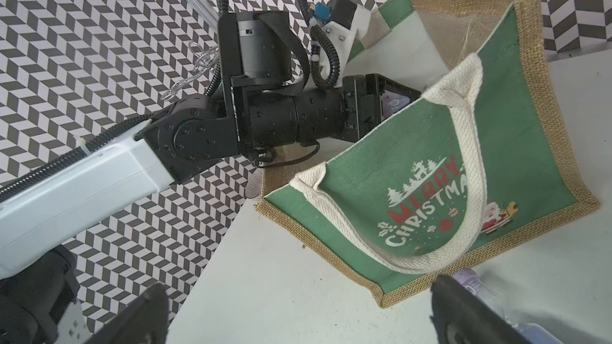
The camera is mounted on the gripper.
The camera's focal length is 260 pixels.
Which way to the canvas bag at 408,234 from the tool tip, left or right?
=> Right
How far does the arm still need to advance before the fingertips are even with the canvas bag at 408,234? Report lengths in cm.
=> Roughly 13.2cm
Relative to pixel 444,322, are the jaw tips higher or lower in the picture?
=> Higher
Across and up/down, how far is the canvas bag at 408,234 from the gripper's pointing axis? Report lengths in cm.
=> Right 12.1cm, then down 9.9cm
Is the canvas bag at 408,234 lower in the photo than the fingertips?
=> No
